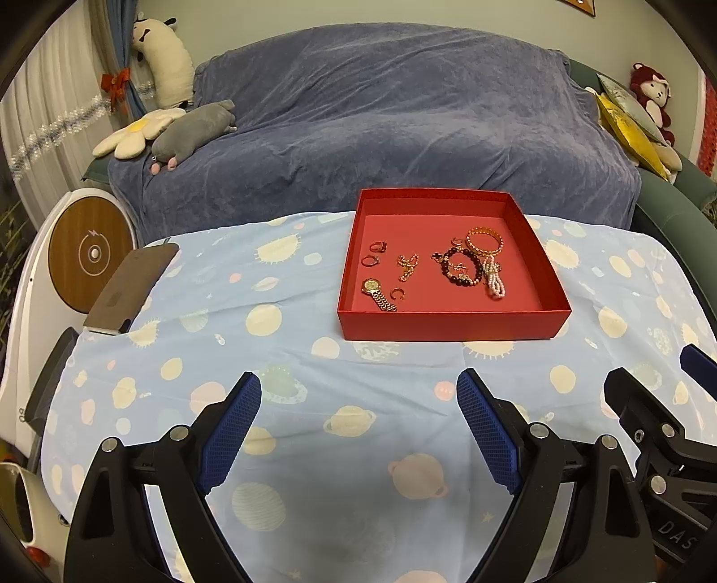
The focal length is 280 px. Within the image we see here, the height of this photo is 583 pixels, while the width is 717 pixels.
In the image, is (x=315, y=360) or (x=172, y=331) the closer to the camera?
(x=315, y=360)

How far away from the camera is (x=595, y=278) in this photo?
31.1 centimetres

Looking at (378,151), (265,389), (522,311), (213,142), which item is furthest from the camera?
(213,142)

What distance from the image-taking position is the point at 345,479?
198mm

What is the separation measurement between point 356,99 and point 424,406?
1.15m

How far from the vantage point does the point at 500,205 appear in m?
0.39

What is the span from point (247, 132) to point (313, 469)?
119.5cm

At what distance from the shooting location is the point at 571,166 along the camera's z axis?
67.4 centimetres

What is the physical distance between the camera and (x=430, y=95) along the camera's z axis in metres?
0.89

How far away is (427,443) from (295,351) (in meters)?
0.16

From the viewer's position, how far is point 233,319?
0.32 meters

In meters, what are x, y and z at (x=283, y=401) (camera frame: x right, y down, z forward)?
(-0.073, 0.096, 0.248)

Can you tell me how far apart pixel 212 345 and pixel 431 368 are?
0.816 feet

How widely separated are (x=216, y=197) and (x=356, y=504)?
3.237 ft

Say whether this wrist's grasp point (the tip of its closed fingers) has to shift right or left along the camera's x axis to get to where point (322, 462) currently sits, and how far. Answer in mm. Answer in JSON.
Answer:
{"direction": "left", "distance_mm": 32}

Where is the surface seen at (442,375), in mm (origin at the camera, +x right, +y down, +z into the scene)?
(79, 71, 253)

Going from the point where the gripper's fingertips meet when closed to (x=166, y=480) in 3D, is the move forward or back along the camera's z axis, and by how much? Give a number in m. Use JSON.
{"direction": "back", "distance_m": 0.087}

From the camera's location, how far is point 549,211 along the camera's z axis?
0.76 meters

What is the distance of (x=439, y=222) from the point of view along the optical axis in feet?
1.34

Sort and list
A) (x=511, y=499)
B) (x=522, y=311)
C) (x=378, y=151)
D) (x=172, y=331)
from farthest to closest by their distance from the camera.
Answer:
1. (x=378, y=151)
2. (x=172, y=331)
3. (x=522, y=311)
4. (x=511, y=499)

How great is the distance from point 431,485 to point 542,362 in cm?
17.3

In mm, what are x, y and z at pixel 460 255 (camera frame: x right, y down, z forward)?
(137, -63, 361)

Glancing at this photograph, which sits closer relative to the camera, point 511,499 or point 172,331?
point 511,499

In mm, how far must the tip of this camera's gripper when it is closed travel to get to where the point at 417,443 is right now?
130

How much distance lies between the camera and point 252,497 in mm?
186

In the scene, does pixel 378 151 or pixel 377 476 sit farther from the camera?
pixel 378 151

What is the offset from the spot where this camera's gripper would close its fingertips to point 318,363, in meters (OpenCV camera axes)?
(-0.041, 0.027, 0.144)
